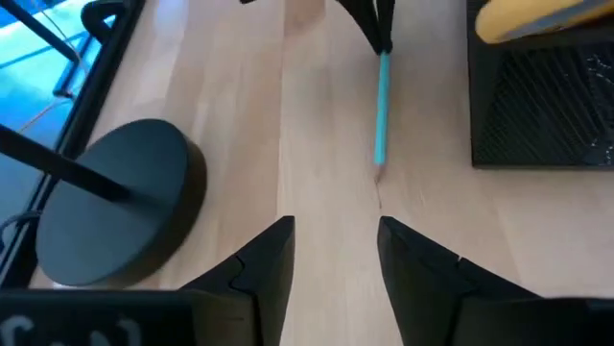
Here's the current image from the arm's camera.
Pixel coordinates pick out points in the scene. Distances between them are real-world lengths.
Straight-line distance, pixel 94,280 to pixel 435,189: 9.8 in.
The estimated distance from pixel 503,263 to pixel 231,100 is 10.2 in.
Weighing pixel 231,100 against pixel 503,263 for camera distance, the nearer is pixel 503,263.
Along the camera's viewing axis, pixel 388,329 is 6.8 in out.
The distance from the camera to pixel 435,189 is 7.9 in.
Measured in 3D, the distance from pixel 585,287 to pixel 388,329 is 4.0 in.
